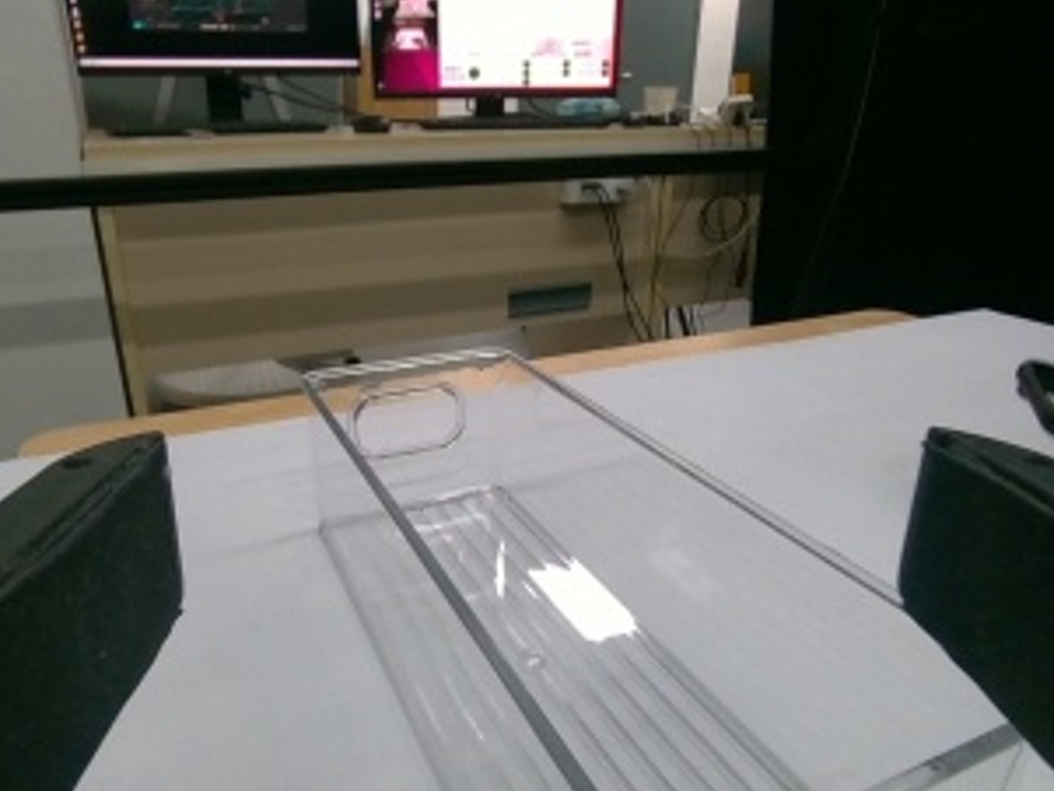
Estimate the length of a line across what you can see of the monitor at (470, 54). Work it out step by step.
Actual size ≈ 59.3 cm
Endpoints: (372, 54), (618, 54)
Size in the image = 618 - 372 = 246 px
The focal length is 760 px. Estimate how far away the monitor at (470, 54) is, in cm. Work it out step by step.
Depth = focal length × actual size / size in the image = 760 × 59.3 / 246 = 183.2 cm
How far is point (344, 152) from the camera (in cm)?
143.2
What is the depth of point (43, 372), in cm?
134.0
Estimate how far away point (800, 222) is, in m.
1.510
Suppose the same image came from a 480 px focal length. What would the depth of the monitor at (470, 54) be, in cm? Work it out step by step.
Depth = focal length × actual size / size in the image = 480 × 59.3 / 246 = 115.7 cm
